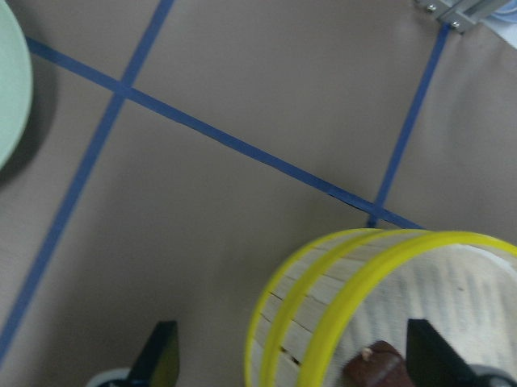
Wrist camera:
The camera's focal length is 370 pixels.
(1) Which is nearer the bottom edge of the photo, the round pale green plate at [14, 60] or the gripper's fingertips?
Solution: the gripper's fingertips
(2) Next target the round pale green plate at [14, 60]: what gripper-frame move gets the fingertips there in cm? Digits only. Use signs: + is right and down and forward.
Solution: (-18.9, -14.3, 12.2)
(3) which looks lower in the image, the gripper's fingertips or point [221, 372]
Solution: point [221, 372]
